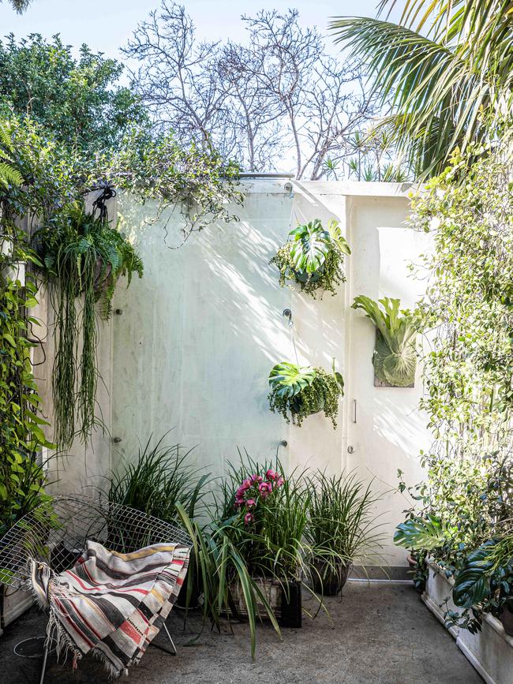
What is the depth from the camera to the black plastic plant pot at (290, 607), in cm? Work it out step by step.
Edges: (292, 581), (290, 628)
Actual size across the view ~ 26.6 cm
Size in pixels = sqrt((292 - 290)**2 + (628 - 581)**2) = 47 px
Focal length ~ 530 px
Distance = focal length * actual size / size in pixels = 530 * 26.6 / 47 = 300.0 cm
